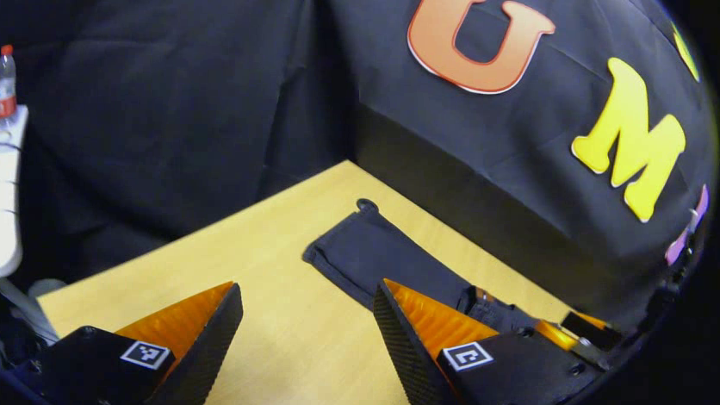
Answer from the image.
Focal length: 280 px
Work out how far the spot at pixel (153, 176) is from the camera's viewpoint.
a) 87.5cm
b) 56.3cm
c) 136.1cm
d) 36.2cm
b
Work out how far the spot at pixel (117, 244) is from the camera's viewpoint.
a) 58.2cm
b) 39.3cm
a
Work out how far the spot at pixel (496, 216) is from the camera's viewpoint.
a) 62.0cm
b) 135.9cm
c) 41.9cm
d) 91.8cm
a
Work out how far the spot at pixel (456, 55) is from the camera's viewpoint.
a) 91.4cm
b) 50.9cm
b
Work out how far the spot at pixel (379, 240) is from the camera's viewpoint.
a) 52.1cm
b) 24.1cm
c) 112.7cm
a
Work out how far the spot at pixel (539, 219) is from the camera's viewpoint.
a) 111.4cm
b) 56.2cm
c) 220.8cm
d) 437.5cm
b
